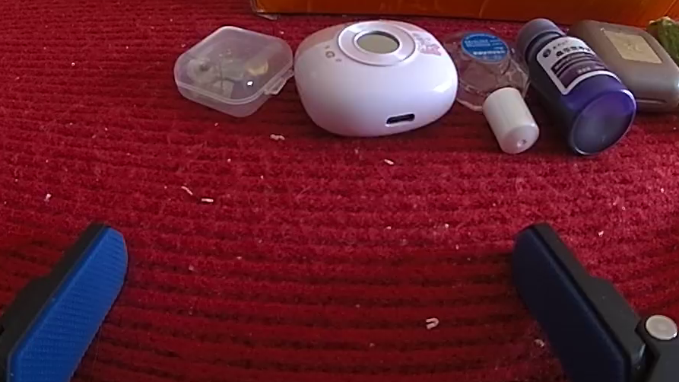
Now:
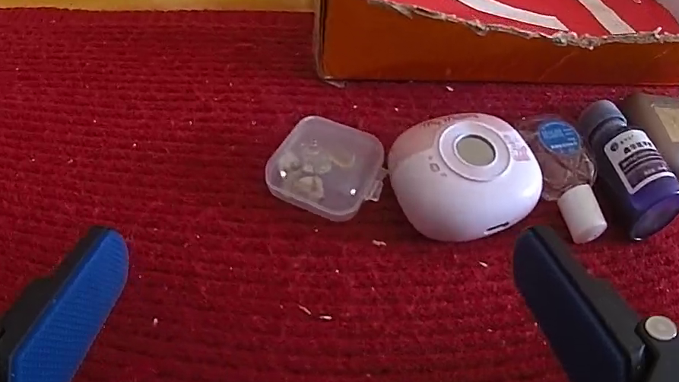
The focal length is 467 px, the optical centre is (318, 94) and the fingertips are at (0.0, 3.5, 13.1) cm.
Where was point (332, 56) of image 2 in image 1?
out of view
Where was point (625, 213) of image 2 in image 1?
[559, 116]
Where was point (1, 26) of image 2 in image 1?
out of view
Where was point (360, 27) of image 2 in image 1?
out of view
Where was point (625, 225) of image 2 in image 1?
[561, 131]
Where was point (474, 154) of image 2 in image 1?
[376, 45]
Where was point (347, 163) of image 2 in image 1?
[259, 69]
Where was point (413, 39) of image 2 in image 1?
out of view
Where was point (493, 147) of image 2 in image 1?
[398, 40]
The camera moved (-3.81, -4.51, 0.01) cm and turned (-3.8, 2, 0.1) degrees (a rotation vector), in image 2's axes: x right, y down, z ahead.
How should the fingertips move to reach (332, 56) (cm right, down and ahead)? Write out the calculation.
Same point in image 1: out of view, so can't triangulate
Depth by eye ≈ 19.9 cm
Right of the camera = (x - centre x) * depth / focal length = (332 - 318) * 19.9 / 467 = 0.6 cm
Down from the camera = (y - centre y) * depth / focal length = (56 - 94) * 19.9 / 467 = -1.6 cm
From the fingertips = (right, down, depth) - fingertips = (0.6, -1.6, 19.9) - (0.0, 3.5, 13.1) = (0.6, -5.1, 6.8) cm
Would the fingertips close on that exact spot? no
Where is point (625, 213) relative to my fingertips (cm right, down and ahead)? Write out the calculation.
Same point in image 1: (559, 116)
Lens distortion: too large to triangulate
Depth by eye ≈ 14.0 cm
Right of the camera ≈ 11.2 cm
Down from the camera ≈ 4.3 cm
From the fingertips = (right, down, depth) - fingertips = (11.2, 4.3, 14.0) - (0.0, 3.5, 13.1) = (11.2, 0.8, 0.9) cm
Would the fingertips close on that exact spot? no
